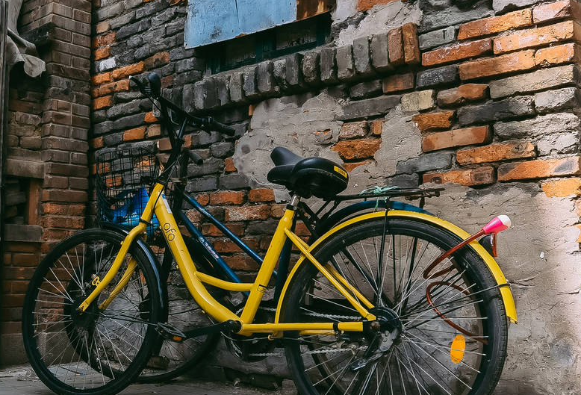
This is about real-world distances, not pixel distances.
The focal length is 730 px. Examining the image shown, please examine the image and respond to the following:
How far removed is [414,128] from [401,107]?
12cm

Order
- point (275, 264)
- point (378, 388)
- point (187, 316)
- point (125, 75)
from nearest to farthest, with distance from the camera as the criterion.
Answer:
1. point (378, 388)
2. point (275, 264)
3. point (187, 316)
4. point (125, 75)

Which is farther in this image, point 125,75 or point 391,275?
point 125,75

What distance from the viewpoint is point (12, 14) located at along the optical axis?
16.1 ft

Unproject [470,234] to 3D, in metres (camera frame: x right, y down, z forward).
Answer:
(0.72, 0.15, 3.28)

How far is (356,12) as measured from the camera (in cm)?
385

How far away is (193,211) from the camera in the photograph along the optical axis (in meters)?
4.41

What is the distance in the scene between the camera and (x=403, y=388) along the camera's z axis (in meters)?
3.07

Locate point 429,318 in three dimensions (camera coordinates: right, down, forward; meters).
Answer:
(0.52, 0.47, 3.08)

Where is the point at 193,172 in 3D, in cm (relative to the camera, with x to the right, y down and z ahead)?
(-61, -16, 448)

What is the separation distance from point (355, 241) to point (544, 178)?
0.78 m

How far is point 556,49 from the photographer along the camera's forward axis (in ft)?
10.7

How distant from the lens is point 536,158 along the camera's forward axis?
10.7 ft

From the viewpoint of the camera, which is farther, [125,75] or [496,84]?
[125,75]

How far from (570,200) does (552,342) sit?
56 centimetres

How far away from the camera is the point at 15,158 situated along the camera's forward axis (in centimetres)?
474

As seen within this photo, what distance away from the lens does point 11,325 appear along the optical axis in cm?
461

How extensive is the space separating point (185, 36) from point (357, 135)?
1.51 meters

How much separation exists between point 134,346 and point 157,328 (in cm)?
57

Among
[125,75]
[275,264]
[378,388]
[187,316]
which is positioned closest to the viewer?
[378,388]

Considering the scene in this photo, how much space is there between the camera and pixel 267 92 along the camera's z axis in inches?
161

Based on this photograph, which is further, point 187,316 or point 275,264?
point 187,316

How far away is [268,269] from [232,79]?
4.51ft
